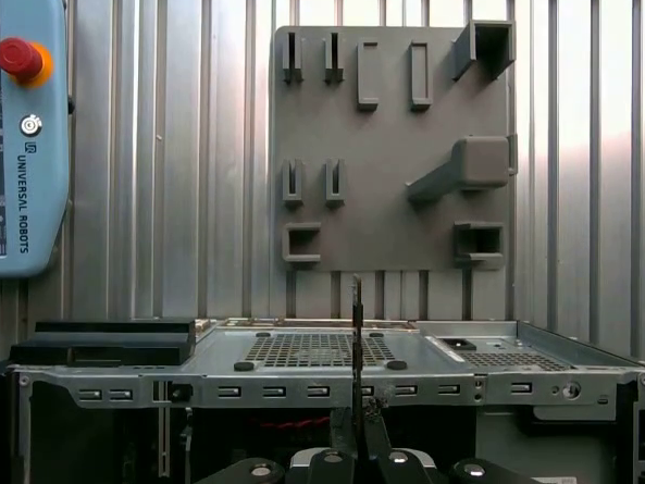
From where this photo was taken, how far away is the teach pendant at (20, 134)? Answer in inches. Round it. Roughly 14 in.
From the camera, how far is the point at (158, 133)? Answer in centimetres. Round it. Roughly 38 cm.
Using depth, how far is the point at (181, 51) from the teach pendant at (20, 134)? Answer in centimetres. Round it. Roughly 15 cm.
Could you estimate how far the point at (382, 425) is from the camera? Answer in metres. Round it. Roughly 0.14 m.
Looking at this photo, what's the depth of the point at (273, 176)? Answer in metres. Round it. Roughly 0.38 m.
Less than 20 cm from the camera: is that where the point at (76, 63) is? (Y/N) N.
